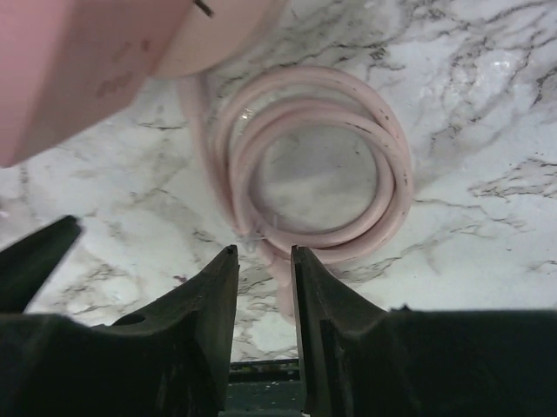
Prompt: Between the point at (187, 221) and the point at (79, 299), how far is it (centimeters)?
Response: It comes to 14.4 centimeters.

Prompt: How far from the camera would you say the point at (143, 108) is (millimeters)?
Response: I'd estimate 170 millimeters.

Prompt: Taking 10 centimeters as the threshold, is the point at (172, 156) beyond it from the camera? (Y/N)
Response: Y

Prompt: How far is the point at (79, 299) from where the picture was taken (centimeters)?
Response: It's 27.5 centimeters away.

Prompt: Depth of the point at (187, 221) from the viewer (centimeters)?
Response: I'd estimate 20.5 centimeters.

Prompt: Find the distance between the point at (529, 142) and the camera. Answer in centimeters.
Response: It's roughly 14.3 centimeters from the lens.

